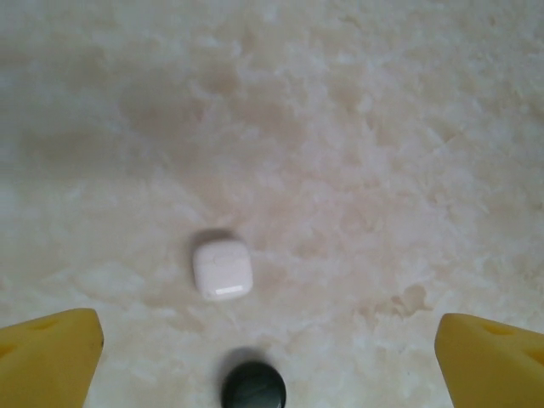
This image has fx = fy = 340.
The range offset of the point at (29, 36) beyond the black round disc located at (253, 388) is 1.6 in.
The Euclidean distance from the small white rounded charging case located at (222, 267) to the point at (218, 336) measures 2.2 in.
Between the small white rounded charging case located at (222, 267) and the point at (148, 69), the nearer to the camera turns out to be the small white rounded charging case located at (222, 267).
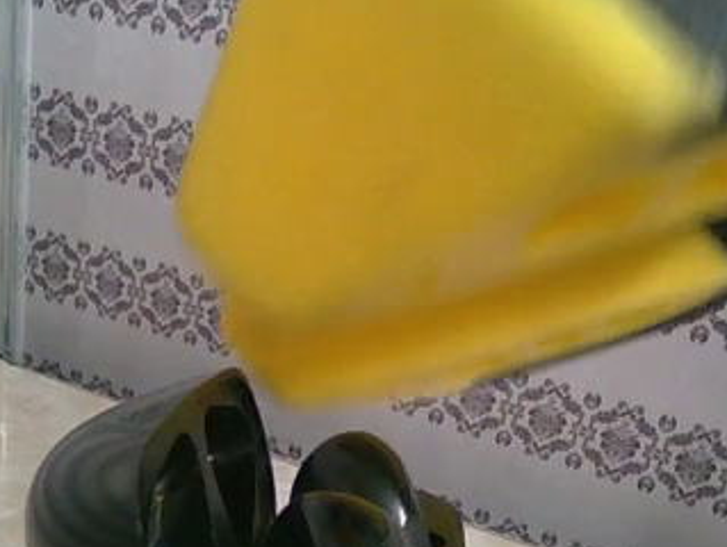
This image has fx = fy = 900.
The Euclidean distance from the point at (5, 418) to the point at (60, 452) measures 27.8 in.
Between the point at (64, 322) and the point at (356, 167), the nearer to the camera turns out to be the point at (356, 167).
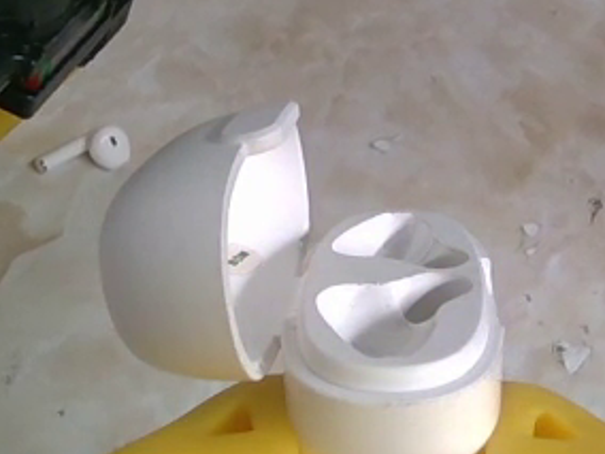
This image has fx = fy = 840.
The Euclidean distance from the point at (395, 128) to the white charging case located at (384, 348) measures 11.5 in.
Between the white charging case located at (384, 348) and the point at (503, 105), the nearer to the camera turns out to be the white charging case located at (384, 348).
